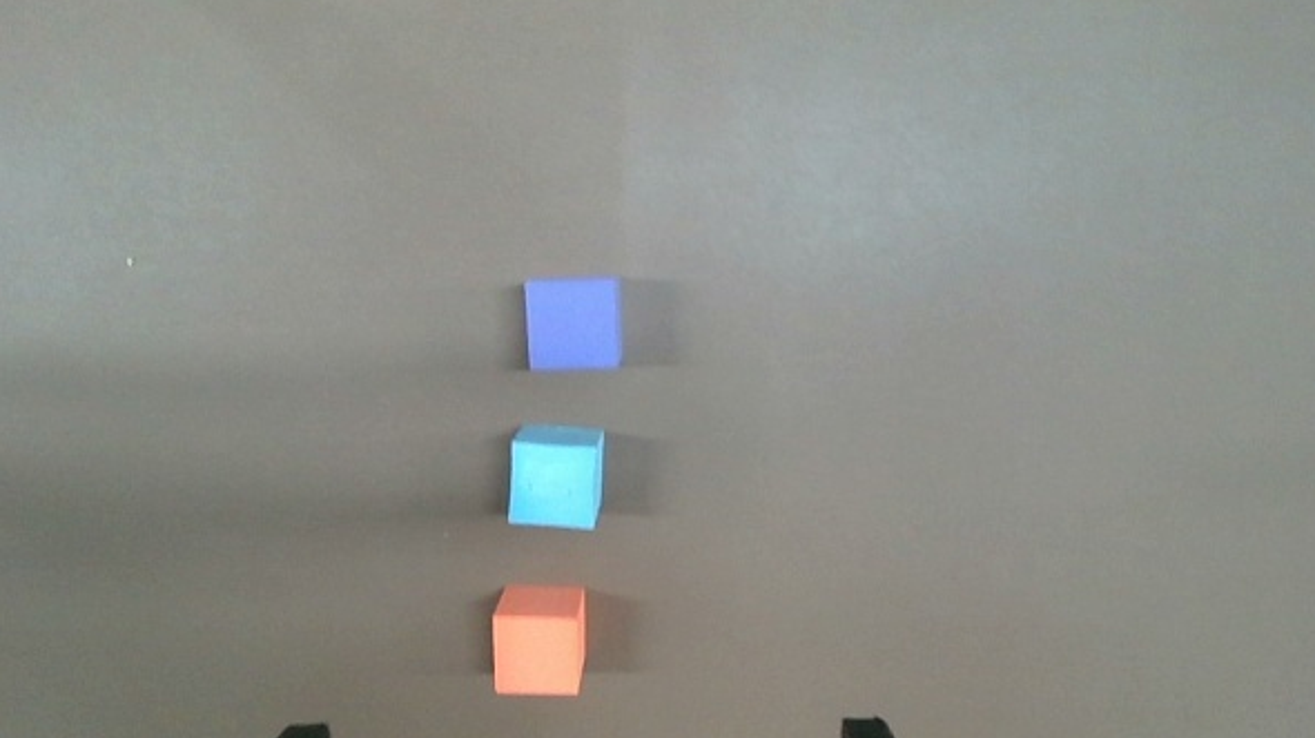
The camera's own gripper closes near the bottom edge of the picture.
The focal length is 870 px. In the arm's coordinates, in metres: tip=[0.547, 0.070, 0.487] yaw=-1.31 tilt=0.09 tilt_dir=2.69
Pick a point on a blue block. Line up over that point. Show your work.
Blue block: at (558, 462)
Spot straight below the gripper: (662, 381)
Gap right in the picture: about -0.071 m
Gap up in the picture: about -0.048 m
Picture right, in the arm's axes = (cos(yaw), sin(yaw)) = (cos(-1.31), sin(-1.31)) = (0.258, -0.966)
Picture up, in the arm's axes = (-sin(yaw), cos(yaw)) = (0.966, 0.258)
Move = gap right * picture right + gap up * picture up = -0.071 * (0.258, -0.966) + (-0.048) * (0.966, 0.258) = (-0.065, 0.056) m
New position = tip + move = (0.547, 0.070) + (-0.065, 0.056) = (0.482, 0.126) m
Distance to move = sqrt((-0.065)^2 + 0.056^2) = 0.086 m
Lined up to begin with (within 0.02 m)? 0.086 >= 0.02, so no
